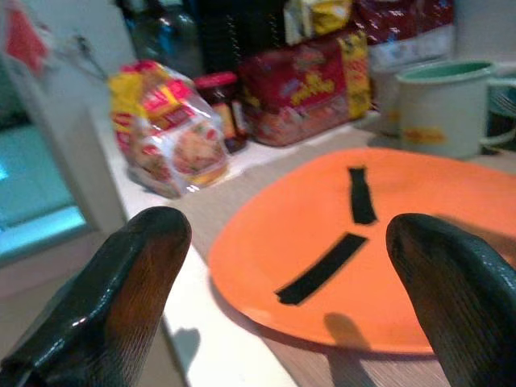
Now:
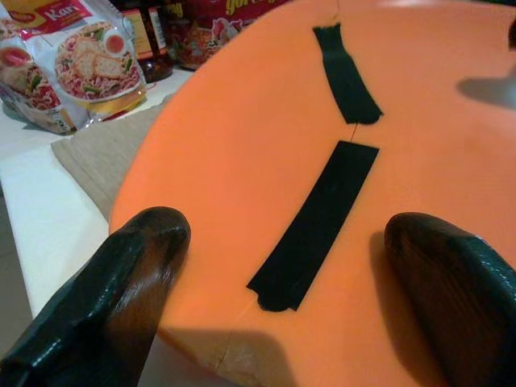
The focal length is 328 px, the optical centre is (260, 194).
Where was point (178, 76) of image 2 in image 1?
[253, 151]
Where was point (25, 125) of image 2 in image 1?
[145, 189]
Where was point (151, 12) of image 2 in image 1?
[234, 103]
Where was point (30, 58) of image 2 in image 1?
[159, 150]
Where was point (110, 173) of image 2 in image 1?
[206, 231]
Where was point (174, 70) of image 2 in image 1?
[249, 142]
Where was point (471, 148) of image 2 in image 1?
hidden
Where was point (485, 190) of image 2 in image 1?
hidden
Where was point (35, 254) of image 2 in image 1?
hidden
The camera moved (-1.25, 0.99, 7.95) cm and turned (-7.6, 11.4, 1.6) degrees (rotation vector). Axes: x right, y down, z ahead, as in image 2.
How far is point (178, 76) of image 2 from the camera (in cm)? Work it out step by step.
Same point in image 1: (253, 151)
Lens distortion: small
With the camera's turn undone = (253, 151) rotated by (7.6, -11.4, -1.6) degrees = (183, 105)
Parallax in y = 105 - 76 = 29 px
Pixels from centre = 105 - 194 = -89 px
Depth = (focal length * move down - pixels from centre * move ahead) / parallax = (328 * 0.99 - (-89) * 7.95) / 29 = (324.72 - (-707.55)) / 29 = 1032.27 / 29 = 35.6 cm
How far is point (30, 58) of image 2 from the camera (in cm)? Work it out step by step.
Same point in image 1: (159, 150)
Lens distortion: small
With the camera's turn undone = (159, 150) rotated by (7.6, -11.4, -1.6) degrees = (75, 103)
Parallax in x = 75 - 30 = 45 px
Pixels from centre = 75 - 260 = -185 px
Depth = (focal length * move right - pixels from centre * move ahead) / parallax = (328 * (-1.25) - (-185) * 7.95) / 45 = (-410 - (-1470.75)) / 45 = 1060.75 / 45 = 23.6 cm
